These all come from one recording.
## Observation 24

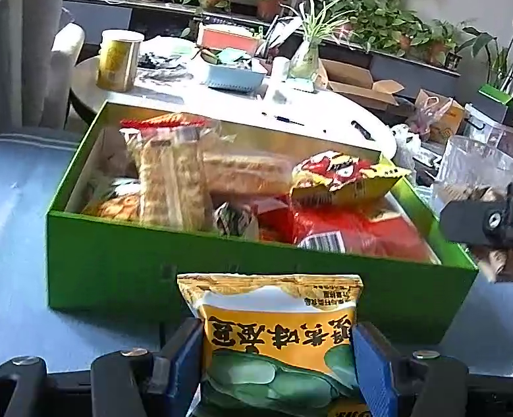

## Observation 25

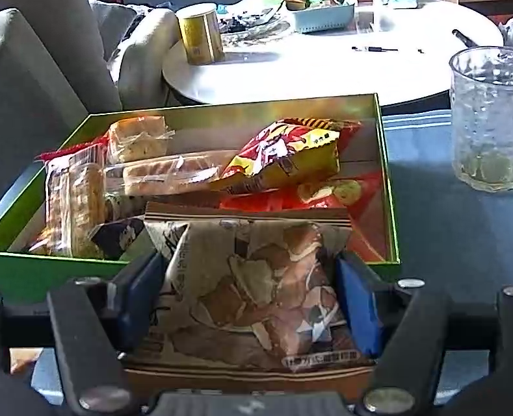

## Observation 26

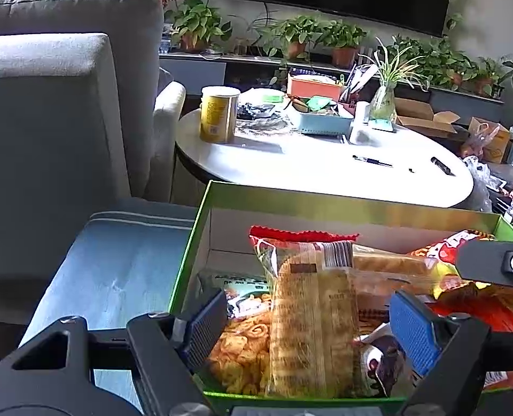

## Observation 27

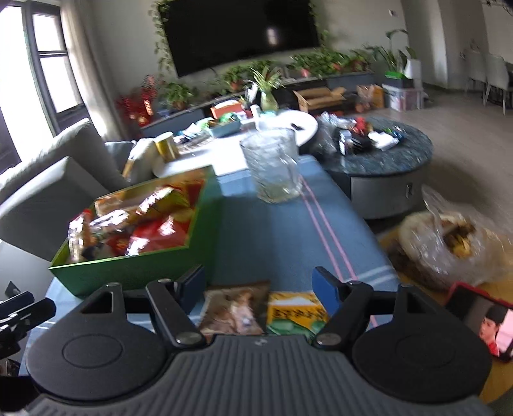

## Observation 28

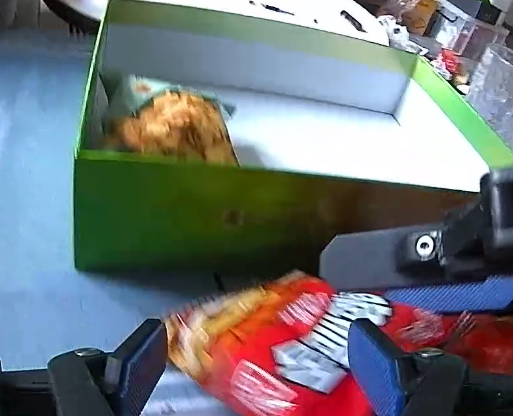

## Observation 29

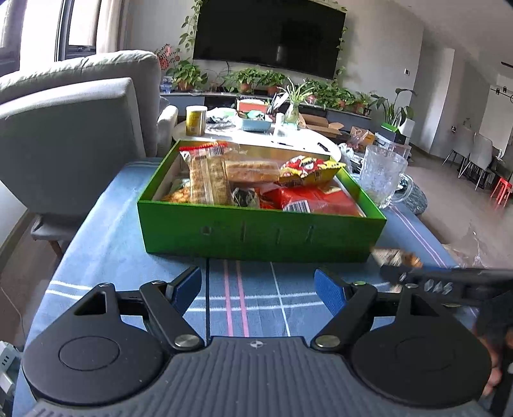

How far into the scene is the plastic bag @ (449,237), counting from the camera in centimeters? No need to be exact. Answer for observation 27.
The distance from the camera to the plastic bag @ (449,237) is 27 centimeters.
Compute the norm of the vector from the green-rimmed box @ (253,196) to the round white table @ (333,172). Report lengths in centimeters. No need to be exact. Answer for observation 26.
The actual distance between the green-rimmed box @ (253,196) and the round white table @ (333,172) is close to 47 centimeters.
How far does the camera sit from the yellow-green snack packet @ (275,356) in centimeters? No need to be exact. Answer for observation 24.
Seen from the camera, the yellow-green snack packet @ (275,356) lies at a depth of 13 centimeters.
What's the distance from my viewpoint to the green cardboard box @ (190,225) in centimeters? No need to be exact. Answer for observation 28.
The distance between the lens and the green cardboard box @ (190,225) is 20 centimeters.
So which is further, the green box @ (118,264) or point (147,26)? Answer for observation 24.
Given the green box @ (118,264) and point (147,26), the farther one from the lens is point (147,26).
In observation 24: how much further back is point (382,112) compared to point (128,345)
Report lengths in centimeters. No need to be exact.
From the camera, point (382,112) is more distant than point (128,345) by 210 centimeters.
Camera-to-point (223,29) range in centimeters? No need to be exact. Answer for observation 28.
From the lens, point (223,29) is about 32 centimeters away.
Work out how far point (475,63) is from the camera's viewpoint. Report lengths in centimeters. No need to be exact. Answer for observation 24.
The camera's distance to point (475,63) comes out to 273 centimeters.
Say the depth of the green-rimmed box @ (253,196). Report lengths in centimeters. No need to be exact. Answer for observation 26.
Along the camera's viewing axis, the green-rimmed box @ (253,196) is 30 centimeters out.
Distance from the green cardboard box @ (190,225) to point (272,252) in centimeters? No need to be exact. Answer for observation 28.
Between point (272,252) and the green cardboard box @ (190,225), the distance is 4 centimeters.
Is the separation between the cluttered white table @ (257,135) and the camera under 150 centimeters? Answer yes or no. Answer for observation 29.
Yes
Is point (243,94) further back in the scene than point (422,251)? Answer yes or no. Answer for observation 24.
Yes
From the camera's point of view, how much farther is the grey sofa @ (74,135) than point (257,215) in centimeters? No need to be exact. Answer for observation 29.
The grey sofa @ (74,135) is farther from the camera than point (257,215) by 16 centimeters.
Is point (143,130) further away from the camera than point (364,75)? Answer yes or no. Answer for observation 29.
No
